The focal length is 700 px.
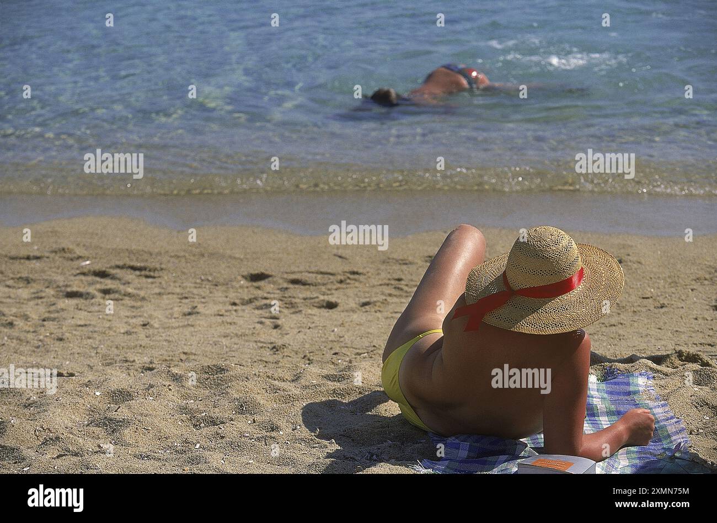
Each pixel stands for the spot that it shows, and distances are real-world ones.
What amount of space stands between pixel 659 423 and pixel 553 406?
2.23 feet

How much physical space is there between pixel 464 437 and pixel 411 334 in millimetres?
450

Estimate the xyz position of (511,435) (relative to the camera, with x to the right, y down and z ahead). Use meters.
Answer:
(0.57, 0.64, 2.59)

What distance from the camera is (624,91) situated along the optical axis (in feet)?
27.7

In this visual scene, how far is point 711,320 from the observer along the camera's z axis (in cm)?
376

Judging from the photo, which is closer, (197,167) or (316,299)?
(316,299)

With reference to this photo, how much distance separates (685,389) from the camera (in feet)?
9.58

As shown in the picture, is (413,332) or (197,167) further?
(197,167)

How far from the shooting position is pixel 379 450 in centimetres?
266

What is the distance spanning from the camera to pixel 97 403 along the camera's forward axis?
3.02m

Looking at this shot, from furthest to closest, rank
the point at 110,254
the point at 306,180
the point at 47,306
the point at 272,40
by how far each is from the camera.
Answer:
the point at 272,40
the point at 306,180
the point at 110,254
the point at 47,306

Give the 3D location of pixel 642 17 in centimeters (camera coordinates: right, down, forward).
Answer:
(460, -395, 1130)

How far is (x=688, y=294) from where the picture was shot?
13.5 ft

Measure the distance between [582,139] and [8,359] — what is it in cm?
562

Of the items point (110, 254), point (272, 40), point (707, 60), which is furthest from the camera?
point (272, 40)

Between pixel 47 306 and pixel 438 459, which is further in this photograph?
pixel 47 306

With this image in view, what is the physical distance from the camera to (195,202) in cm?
623

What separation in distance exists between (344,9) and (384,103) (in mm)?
4971

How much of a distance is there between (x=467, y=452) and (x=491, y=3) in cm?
1138

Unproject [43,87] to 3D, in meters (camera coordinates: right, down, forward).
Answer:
(-4.21, -2.32, 9.33)

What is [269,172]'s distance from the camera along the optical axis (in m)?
6.70

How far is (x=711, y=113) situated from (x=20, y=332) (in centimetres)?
699

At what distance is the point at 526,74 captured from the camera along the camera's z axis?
9.55 metres
